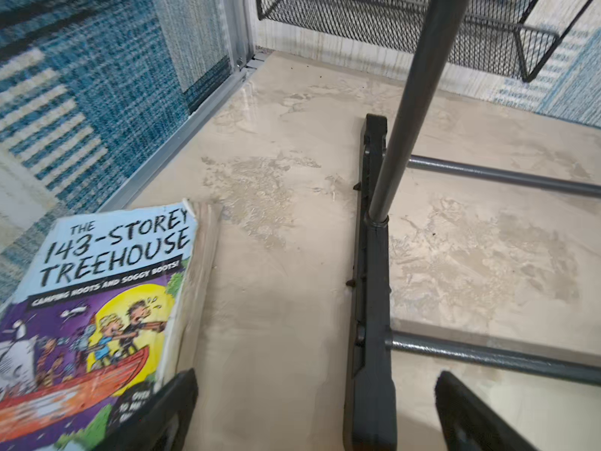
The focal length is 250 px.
<question>How far off are the gripper fingertips from the worn paperback located at <98, 297>?</question>
<answer>roughly 6.0 inches</answer>
